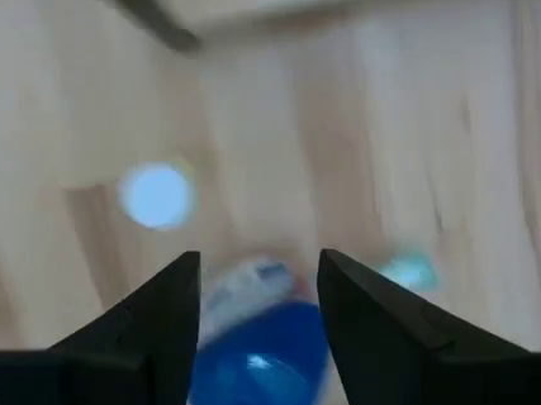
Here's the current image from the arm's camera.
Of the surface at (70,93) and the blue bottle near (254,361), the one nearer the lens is the blue bottle near (254,361).
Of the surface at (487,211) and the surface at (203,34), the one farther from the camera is the surface at (487,211).
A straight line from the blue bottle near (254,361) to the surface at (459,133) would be 15.9 cm long.
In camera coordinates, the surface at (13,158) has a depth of 21.1 cm.
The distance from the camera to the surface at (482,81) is 21.9 cm.
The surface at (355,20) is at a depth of 20.7 cm.
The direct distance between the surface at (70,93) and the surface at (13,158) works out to 5.0 cm.
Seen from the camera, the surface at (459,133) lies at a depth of 22.6 cm.
